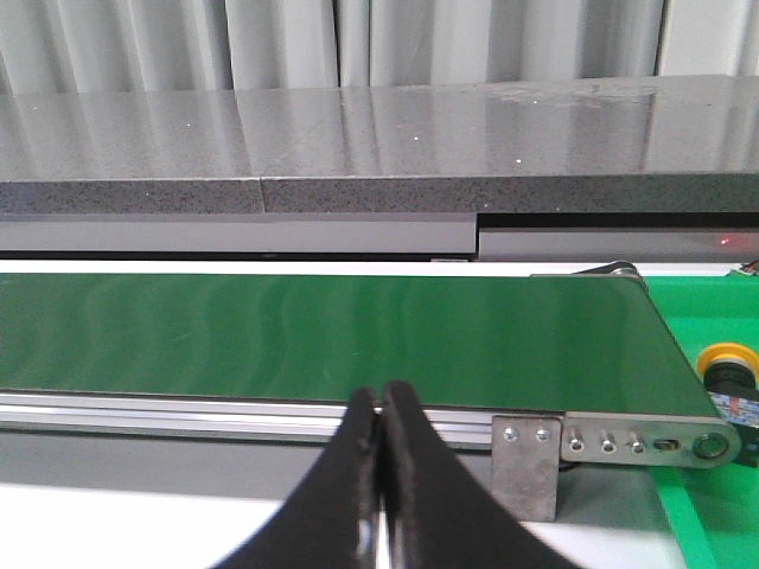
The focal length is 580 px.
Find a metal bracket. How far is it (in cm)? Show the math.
Location: (525, 441)
Endpoints: (492, 468), (557, 468)
Size in the image = 557 - 492 = 65 px
Physical size: about 3.3 cm
Distance = focal length * physical size / size in the image = 580 * 3.3 / 65 = 29.4 cm
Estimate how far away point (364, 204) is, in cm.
60.1
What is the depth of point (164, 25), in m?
1.195
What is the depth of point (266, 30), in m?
1.179
